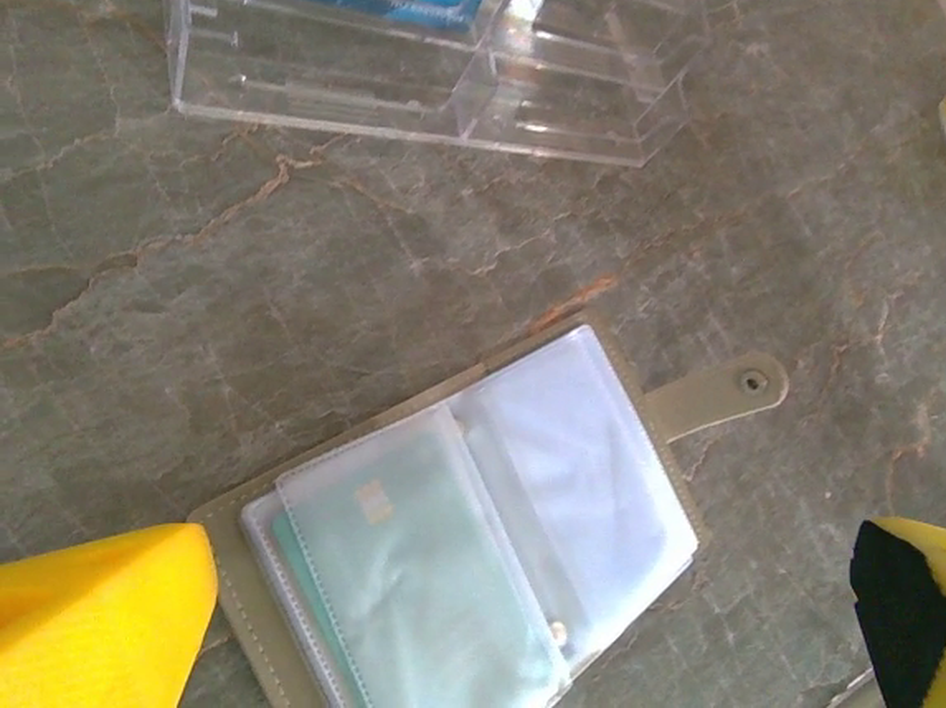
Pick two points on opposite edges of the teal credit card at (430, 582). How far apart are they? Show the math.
True size ≈ 5.8 cm
Edges: (321, 633), (502, 549)
Size in pixels = √((502 - 321)² + (633 - 549)²) = 200 px
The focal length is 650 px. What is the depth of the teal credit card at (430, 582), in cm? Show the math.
Depth = focal length · true size / size in pixels = 650 · 5.8 / 200 = 18.9 cm
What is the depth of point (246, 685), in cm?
16.2
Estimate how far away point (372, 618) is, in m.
0.17
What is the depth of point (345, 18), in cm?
21.1
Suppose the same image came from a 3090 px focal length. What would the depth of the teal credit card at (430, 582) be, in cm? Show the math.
Depth = focal length · true size / size in pixels = 3090 · 5.8 / 200 = 89.6 cm
